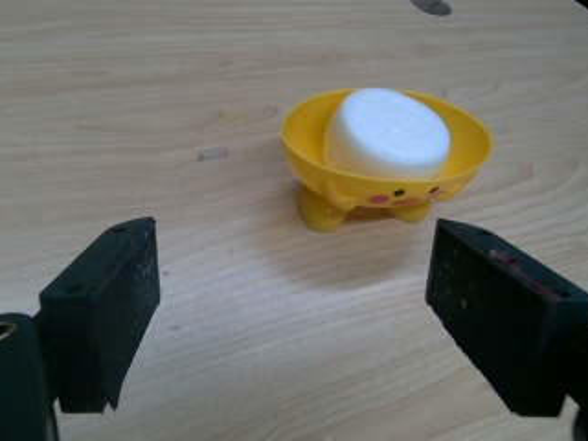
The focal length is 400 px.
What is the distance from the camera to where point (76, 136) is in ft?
0.803

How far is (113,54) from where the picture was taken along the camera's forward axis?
0.302m

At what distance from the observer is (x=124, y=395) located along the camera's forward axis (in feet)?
0.547

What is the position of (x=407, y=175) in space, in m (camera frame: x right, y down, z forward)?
(0.057, -0.023, 0.208)

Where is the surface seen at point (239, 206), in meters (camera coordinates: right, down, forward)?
(-0.033, -0.008, 0.242)

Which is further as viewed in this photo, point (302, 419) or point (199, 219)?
point (199, 219)

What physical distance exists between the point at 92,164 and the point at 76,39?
0.139 meters

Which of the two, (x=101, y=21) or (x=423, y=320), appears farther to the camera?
(x=101, y=21)

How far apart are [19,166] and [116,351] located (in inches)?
8.14

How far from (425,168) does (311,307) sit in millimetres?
93

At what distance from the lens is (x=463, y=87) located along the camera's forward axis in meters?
0.383

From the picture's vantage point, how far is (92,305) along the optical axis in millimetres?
62

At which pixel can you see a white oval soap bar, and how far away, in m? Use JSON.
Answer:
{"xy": [386, 131], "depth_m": 0.213}

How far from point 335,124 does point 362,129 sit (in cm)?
1.6

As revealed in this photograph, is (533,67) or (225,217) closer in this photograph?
(225,217)

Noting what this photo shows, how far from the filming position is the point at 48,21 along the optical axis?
1.015ft

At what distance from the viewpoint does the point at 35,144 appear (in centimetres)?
23.4

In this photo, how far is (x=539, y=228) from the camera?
0.290 metres

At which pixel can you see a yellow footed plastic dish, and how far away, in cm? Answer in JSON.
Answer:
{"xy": [305, 138], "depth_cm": 23.2}
